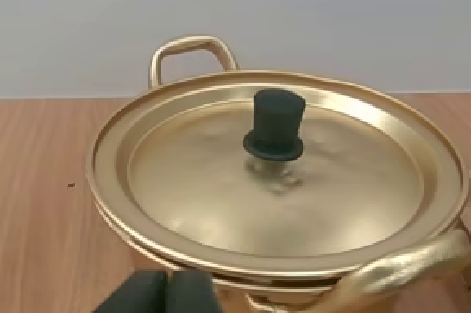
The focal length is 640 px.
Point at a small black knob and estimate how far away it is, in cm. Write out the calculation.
Location: (274, 126)
Edge pixels: (271, 160), (277, 89)
Apparent size = √((277 − 271)² + (160 − 89)²) = 71 px
Actual size ≈ 3.2 cm
Distance = focal length × actual size ÷ apparent size = 640 × 3.2 ÷ 71 = 28.8 cm
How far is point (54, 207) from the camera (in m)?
0.371
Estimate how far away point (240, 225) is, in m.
0.250
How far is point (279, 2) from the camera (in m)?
0.466
